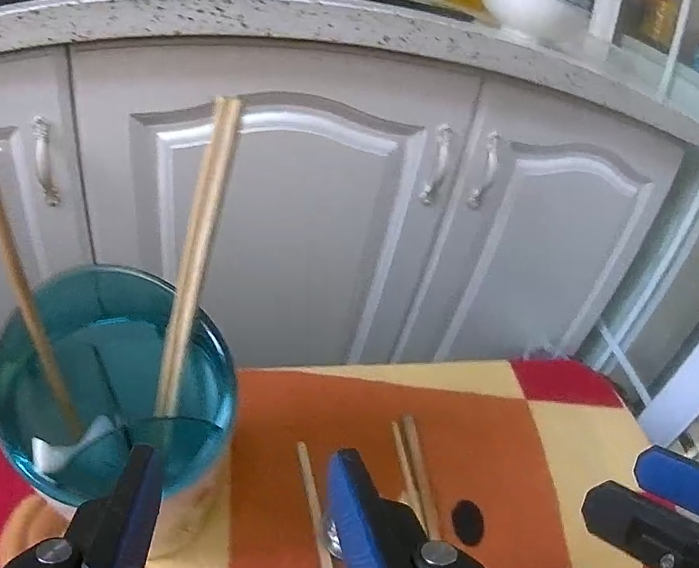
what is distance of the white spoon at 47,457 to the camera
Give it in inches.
6.8 inches.
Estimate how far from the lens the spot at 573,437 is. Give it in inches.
15.7 inches.
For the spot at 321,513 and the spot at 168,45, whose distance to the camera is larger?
The spot at 168,45.
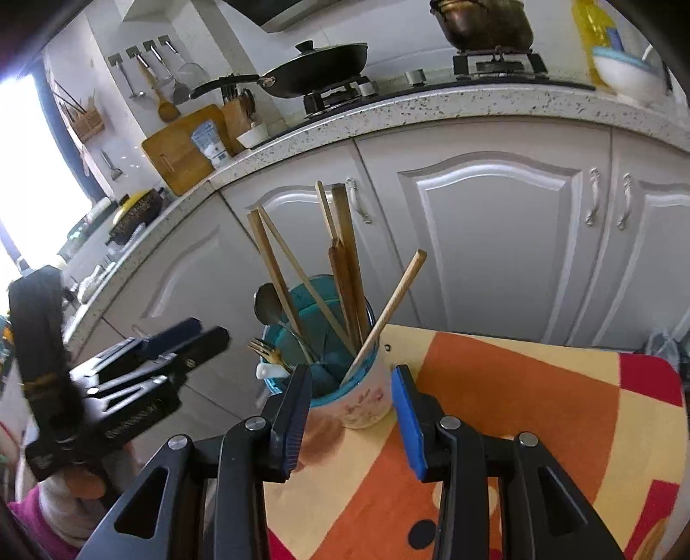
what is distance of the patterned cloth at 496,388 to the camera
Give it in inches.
9.9 inches.
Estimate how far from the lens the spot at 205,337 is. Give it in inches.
6.2 inches.
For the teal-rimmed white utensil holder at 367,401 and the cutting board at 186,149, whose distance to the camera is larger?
The cutting board.
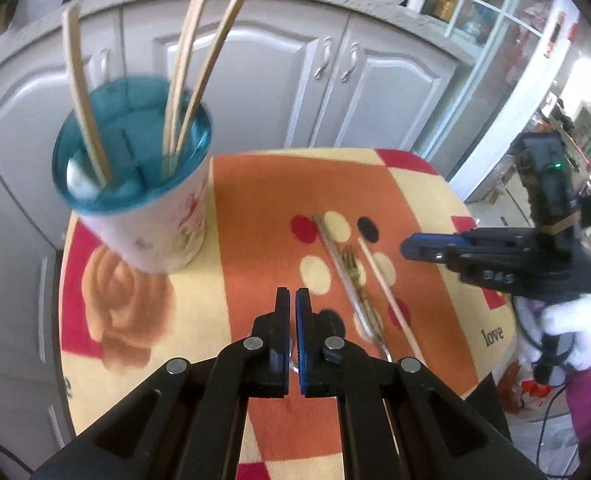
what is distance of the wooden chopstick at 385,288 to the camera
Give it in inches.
9.6 inches.
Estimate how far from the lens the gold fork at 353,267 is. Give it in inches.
9.8 inches.
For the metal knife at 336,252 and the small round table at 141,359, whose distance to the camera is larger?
The metal knife.
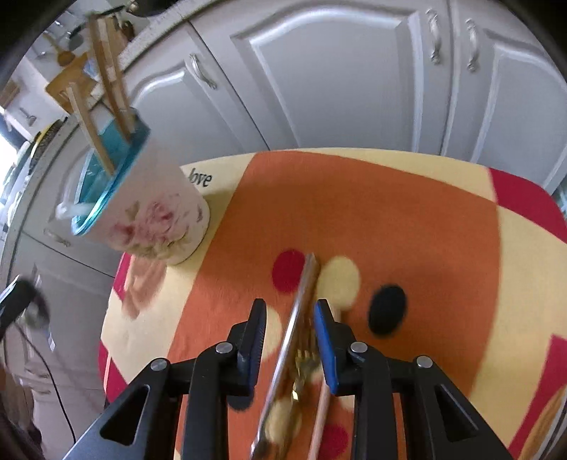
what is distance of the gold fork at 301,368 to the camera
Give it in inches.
5.2 inches.
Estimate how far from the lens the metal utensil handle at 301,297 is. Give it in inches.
5.9 inches.
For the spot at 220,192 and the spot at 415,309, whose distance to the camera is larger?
The spot at 220,192.
